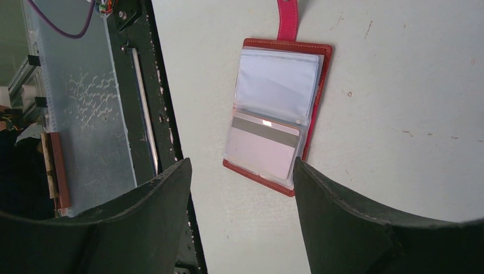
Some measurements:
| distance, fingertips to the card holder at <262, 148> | 0.127m |
